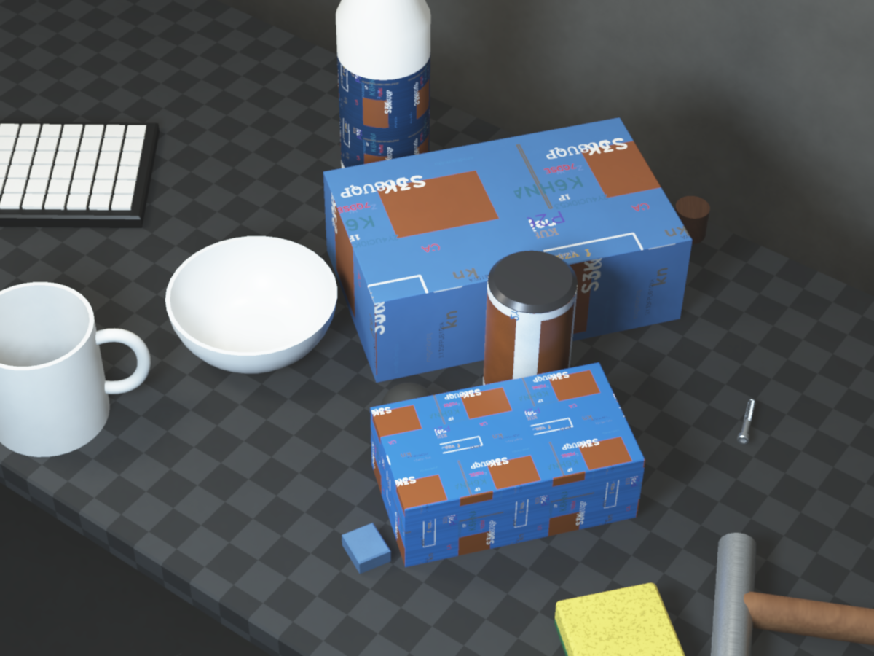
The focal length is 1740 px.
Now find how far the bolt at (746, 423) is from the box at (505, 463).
about 0.22 metres
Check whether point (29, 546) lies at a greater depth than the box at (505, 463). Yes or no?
yes
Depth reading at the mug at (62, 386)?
about 1.26 metres
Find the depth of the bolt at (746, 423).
about 1.33 metres
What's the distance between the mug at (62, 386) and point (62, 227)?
about 0.26 metres
